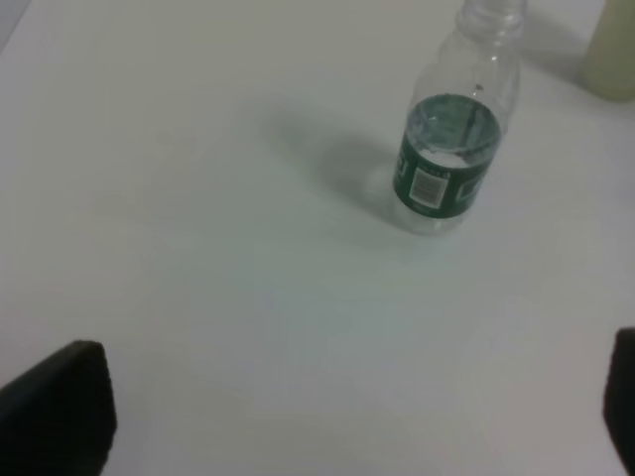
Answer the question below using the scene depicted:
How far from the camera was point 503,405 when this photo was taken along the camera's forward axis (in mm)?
338

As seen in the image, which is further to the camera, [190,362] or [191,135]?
[191,135]

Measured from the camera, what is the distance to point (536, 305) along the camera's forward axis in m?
0.38

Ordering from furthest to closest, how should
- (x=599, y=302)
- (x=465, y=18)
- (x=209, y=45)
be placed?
(x=209, y=45) > (x=599, y=302) > (x=465, y=18)

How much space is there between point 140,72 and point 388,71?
0.21m

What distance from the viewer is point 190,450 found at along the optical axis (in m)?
0.31

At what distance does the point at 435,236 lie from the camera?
0.41 meters

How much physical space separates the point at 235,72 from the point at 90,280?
224 millimetres

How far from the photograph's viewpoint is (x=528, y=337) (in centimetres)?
36.6

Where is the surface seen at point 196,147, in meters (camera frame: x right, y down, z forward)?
(-0.090, -0.065, 0.456)

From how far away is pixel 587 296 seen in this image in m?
0.39

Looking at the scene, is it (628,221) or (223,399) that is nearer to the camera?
(223,399)

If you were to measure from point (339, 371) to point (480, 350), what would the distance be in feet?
0.28

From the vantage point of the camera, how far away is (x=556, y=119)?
49.2 centimetres

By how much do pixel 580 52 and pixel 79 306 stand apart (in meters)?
0.47

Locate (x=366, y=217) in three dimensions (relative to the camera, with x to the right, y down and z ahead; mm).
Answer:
(35, -11, 420)

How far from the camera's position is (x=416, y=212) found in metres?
0.40

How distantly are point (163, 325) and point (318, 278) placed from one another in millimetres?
100

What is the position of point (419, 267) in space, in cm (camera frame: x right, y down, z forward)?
(6.7, 2.2, 39.5)

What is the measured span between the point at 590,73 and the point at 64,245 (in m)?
0.42

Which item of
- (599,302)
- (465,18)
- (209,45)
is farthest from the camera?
(209,45)

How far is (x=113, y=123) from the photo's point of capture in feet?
1.53

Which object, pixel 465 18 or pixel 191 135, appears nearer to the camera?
pixel 465 18
